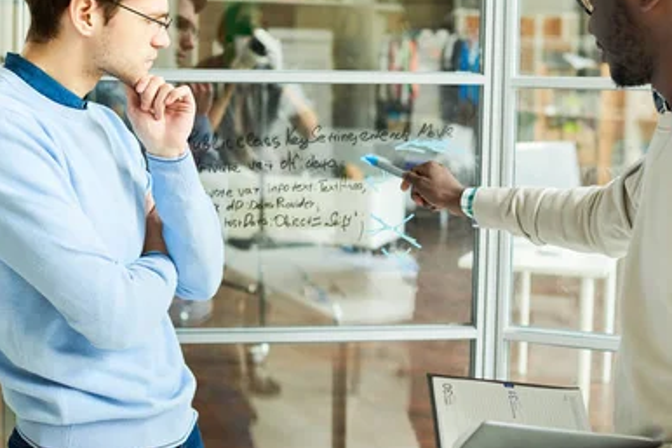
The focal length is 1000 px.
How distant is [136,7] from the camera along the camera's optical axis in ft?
4.82

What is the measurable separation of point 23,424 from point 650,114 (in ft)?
4.73

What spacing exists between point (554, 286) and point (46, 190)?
1.29 meters

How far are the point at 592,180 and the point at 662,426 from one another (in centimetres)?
116

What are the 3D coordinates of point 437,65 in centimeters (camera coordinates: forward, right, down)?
(215, 22, -34)

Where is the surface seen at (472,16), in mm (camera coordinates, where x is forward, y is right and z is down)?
(2126, 295, -447)

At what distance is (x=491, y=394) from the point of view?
1340 mm

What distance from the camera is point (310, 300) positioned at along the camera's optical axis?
2243 mm

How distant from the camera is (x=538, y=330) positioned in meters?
2.21

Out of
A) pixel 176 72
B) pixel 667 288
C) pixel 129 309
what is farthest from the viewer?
pixel 176 72

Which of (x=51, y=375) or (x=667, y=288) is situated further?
(x=51, y=375)

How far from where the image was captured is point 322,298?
2241mm

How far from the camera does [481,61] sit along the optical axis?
2123mm

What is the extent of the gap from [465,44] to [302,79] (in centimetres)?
36

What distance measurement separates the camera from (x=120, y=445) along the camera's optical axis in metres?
1.48

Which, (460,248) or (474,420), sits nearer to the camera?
(474,420)

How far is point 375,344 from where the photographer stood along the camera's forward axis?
7.50 ft

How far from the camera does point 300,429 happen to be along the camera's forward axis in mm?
2351

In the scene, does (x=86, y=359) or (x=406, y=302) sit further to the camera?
(x=406, y=302)

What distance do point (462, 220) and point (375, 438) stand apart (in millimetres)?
557

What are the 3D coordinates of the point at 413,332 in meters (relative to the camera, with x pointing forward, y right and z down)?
(2.23, 0.17, 0.24)

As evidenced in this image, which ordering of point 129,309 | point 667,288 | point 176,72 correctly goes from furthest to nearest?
point 176,72 → point 129,309 → point 667,288

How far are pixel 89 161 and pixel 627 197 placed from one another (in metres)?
0.81
